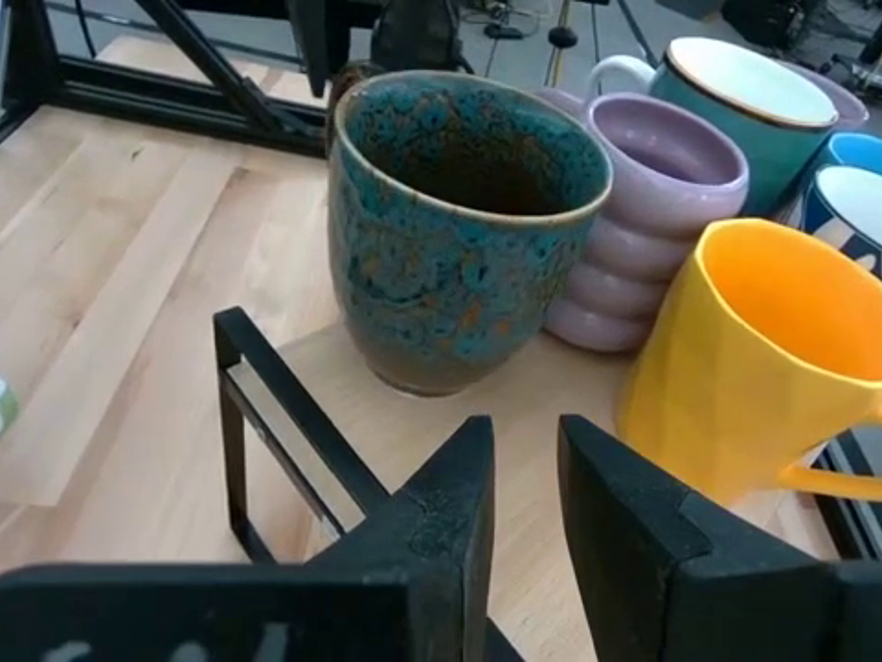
Q1. Seen from the camera, would moving rightward make the gripper's sideways miss of the green mug located at (723, 81) worse?
A1. No.

Q2. Would the green mug located at (723, 81) be cut away before the middle if you cropped the photo bit by bit from its left side?
A2. No.

Q3. To close the gap between the lilac mug located at (666, 212) and the handle located at (873, 488) by moving only the lilac mug located at (666, 212), which way should the arm slide it in the image, left or right?
A3. Right.

Q4. Nudge the handle located at (873, 488) a little leftward in the picture: are the lilac mug located at (666, 212) and the handle located at (873, 488) then closer together or further apart?
A4. Closer together.

